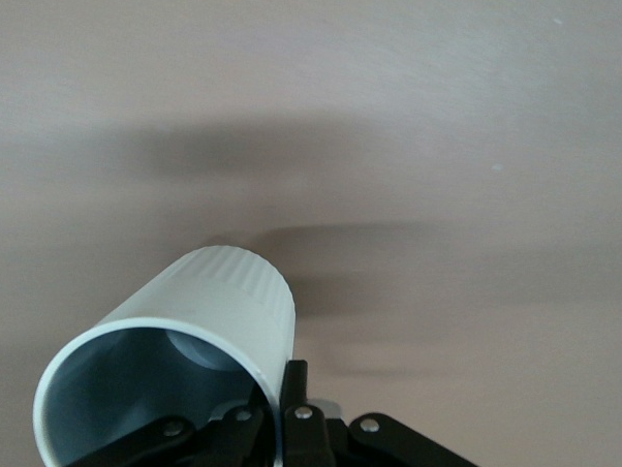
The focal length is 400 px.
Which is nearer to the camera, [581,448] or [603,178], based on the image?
[603,178]

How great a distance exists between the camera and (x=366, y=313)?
24.6 centimetres

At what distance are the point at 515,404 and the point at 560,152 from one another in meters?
0.16

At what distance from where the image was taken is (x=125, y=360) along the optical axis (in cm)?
16.4

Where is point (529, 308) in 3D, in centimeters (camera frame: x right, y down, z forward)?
(13.1, 4.5, 23.9)

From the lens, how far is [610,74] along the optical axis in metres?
0.20

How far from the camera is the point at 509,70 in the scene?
7.90 inches

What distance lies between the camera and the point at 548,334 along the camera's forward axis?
0.24 m

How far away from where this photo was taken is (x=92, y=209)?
0.24 meters

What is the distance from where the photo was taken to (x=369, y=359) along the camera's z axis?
0.839 ft

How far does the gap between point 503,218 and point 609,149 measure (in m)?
0.06

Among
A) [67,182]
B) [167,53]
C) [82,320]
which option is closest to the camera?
[167,53]

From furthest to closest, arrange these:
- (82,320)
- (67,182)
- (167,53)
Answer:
(82,320) → (67,182) → (167,53)

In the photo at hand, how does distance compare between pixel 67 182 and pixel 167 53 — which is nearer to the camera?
pixel 167 53

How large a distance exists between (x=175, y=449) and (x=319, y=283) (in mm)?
147

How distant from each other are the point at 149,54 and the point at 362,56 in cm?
11.1

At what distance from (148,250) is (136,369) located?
90 mm

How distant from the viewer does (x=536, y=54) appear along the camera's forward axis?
198mm

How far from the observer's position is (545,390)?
0.836 feet

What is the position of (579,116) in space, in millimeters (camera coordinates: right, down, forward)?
(139, -61, 205)

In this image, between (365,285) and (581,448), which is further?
(581,448)

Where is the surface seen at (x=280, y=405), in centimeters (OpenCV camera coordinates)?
(-1.0, 5.5, 12.7)

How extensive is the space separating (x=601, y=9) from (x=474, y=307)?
165 millimetres
